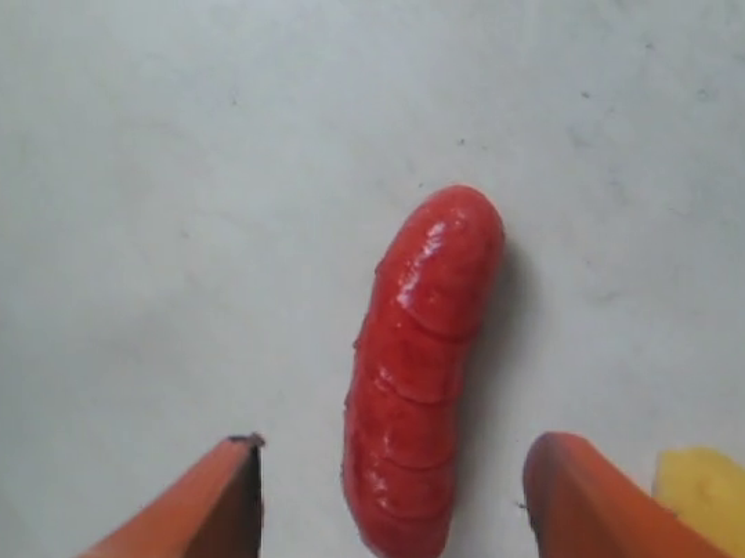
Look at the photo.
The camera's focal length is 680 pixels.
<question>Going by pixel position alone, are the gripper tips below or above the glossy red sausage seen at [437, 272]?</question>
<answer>below</answer>
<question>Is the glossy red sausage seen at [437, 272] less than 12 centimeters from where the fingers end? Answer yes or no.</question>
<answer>yes</answer>
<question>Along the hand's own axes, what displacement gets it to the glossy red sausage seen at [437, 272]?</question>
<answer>right 0.8 centimeters, then up 2.6 centimeters, then forward 4.1 centimeters</answer>
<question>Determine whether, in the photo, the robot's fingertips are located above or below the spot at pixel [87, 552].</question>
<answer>above</answer>
